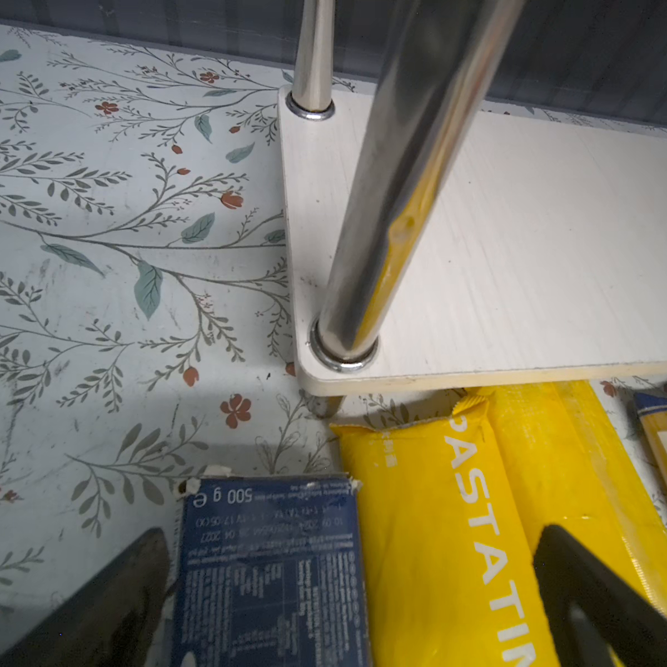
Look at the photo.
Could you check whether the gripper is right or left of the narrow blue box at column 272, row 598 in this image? right
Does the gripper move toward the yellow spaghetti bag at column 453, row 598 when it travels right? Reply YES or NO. YES
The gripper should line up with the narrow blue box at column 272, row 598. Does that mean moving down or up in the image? down
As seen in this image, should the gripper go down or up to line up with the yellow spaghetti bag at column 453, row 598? down
